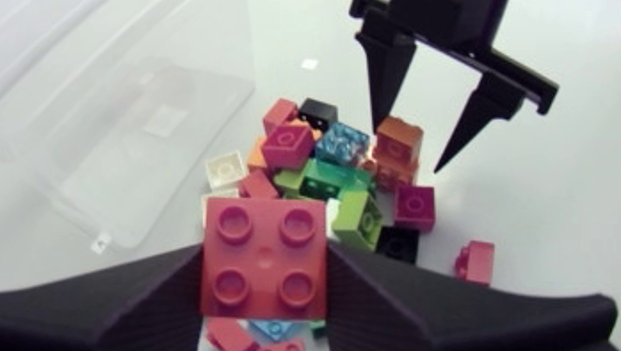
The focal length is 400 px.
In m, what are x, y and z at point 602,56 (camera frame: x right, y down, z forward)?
(0.400, -0.147, 0.423)

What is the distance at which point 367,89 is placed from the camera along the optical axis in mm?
416

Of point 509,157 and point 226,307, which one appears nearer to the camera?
point 226,307

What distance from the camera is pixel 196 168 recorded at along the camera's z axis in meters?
0.37

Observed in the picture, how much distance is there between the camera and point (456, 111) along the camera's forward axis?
388mm

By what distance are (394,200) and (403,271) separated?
0.860 feet

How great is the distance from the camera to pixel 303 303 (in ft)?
0.31

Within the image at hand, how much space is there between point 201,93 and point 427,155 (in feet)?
0.69

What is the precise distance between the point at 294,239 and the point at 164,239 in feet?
0.87

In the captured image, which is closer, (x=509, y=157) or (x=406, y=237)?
(x=406, y=237)

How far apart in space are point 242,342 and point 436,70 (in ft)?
1.12

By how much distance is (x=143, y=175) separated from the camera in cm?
30.1

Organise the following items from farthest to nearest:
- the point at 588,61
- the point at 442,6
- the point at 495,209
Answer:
1. the point at 588,61
2. the point at 495,209
3. the point at 442,6

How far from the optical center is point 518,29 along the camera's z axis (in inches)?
18.21

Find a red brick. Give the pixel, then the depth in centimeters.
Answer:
(266,262), 9.8 centimeters

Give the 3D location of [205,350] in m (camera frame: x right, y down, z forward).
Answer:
(-0.073, 0.129, 0.270)

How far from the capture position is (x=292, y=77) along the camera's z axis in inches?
17.29

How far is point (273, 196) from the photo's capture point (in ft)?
1.01
